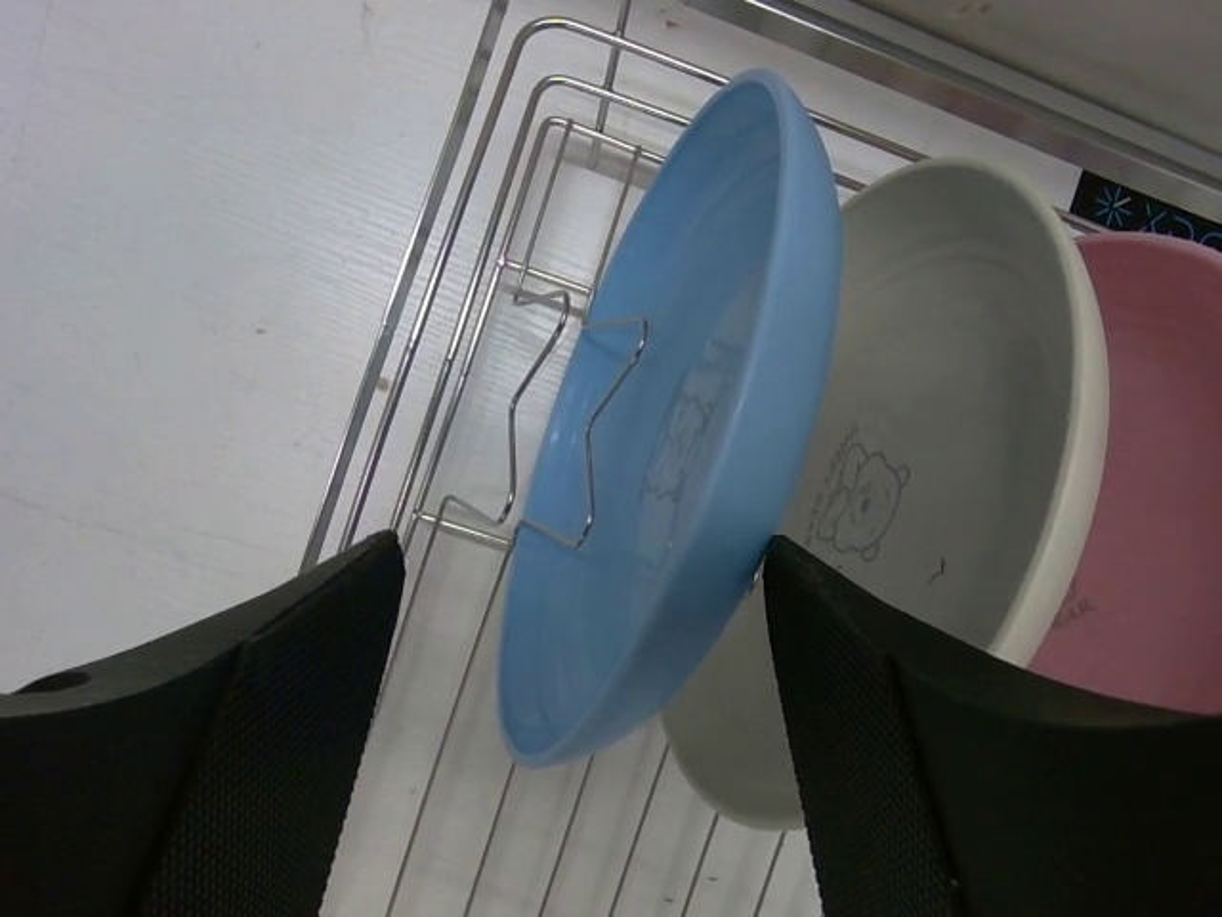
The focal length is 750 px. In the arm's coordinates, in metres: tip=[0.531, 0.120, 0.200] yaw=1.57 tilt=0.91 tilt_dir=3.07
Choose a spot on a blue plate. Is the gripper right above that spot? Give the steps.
Blue plate: pixel (669, 440)
Spot straight below the gripper: (562, 521)
Gap right in the image ≈ 0.032 m
Gap up in the image ≈ 0.028 m
Image right, in the arm's axes = (cos(yaw), sin(yaw)) = (cos(1.57), sin(1.57)) = (0.001, 1.000)
Image up, in the arm's axes = (-sin(yaw), cos(yaw)) = (-1.000, 0.001)
Move = gap right · image right + gap up · image up = 0.032 · (0.001, 1.000) + 0.028 · (-1.000, 0.001) = (-0.028, 0.032) m
Target = tip + move = (0.531, 0.120) + (-0.028, 0.032) = (0.503, 0.152) m
Length of the move = √((-0.028)² + 0.032²) = 0.043 m
Lined up (within 0.02 m)? 0.043 ≥ 0.02, so no
